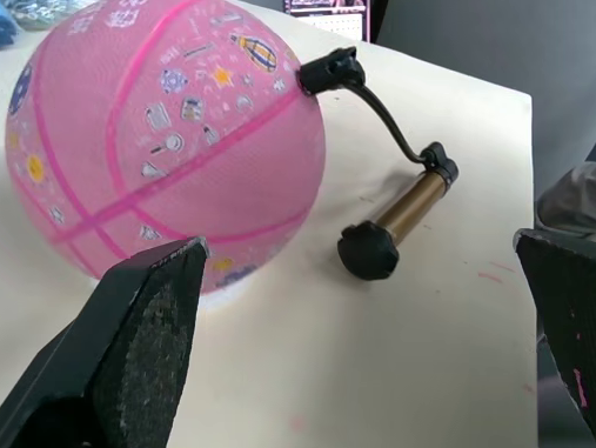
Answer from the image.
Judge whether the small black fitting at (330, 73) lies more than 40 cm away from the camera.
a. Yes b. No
b
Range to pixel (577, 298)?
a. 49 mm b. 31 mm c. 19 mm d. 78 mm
d
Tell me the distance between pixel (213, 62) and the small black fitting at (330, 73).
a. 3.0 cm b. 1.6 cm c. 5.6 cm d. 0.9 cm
c
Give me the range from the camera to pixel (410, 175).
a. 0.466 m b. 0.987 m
a
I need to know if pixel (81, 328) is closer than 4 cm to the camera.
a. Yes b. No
b
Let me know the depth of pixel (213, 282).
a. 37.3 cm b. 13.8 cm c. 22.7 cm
c
